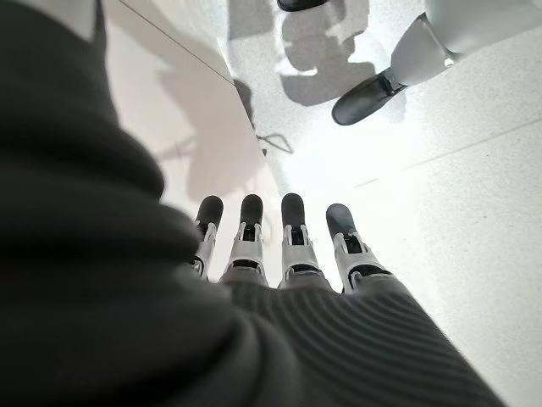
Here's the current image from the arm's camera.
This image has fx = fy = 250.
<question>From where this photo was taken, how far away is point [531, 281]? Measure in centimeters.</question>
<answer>52.7 centimeters</answer>
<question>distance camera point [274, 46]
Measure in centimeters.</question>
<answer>51.9 centimeters</answer>
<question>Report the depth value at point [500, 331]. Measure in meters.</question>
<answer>0.565 meters</answer>
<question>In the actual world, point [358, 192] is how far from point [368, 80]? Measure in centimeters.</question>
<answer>22.3 centimeters</answer>
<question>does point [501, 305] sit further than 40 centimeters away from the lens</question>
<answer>yes</answer>
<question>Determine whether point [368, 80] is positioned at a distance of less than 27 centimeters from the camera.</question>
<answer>no</answer>
